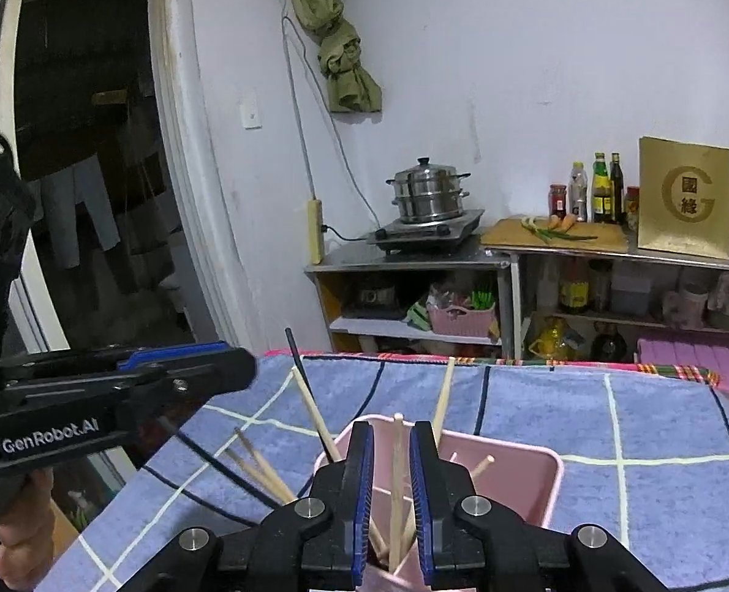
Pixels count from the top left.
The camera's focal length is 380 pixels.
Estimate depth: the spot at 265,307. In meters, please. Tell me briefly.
Estimated at 1.263 meters.
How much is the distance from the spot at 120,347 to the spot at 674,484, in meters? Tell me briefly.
Somewhere around 0.463 meters.
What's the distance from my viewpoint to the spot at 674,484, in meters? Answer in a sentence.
It's roughly 0.241 meters from the lens.
